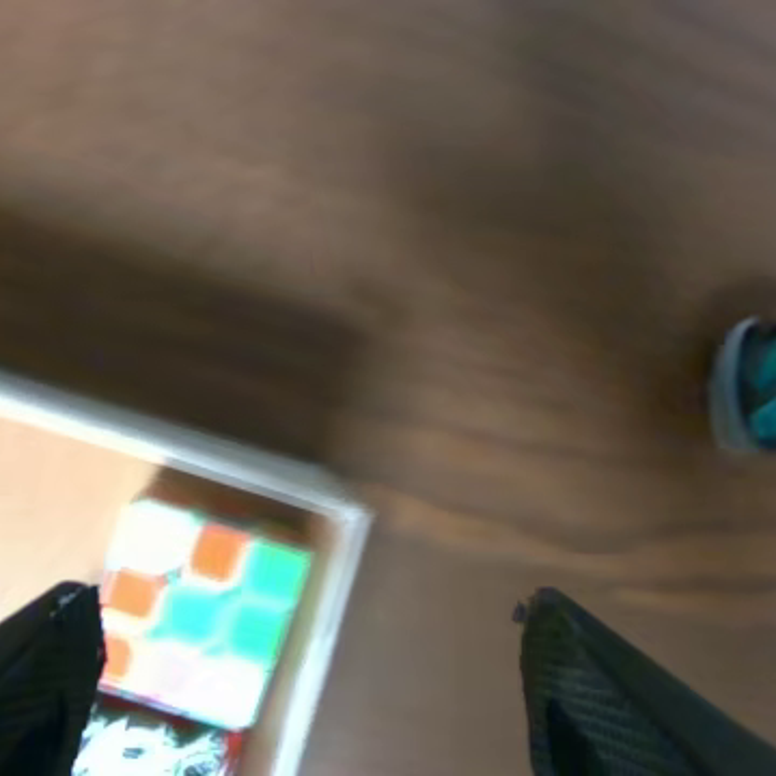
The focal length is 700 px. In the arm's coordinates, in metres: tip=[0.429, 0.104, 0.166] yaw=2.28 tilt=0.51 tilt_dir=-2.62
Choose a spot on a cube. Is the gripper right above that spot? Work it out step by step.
Cube: pixel (205, 615)
Where the gripper would land: (264, 524)
Error right in the image ~ -0.018 m
Error up in the image ~ -0.027 m
Image right, in the arm's axes = (cos(yaw), sin(yaw)) = (cos(2.28), sin(2.28)) = (-0.651, 0.759)
Image up, in the arm's axes = (-sin(yaw), cos(yaw)) = (-0.759, -0.651)
Move = error right * image right + error up * image up = -0.018 * (-0.651, 0.759) + (-0.027) * (-0.759, -0.651) = (0.032, 0.004) m
Target = tip + move = (0.429, 0.104) + (0.032, 0.004) = (0.461, 0.108) m
Length of the move = sqrt(0.032**2 + 0.004**2) = 0.032 m
Lined up (within 0.02 m)? 0.032 >= 0.02, so no
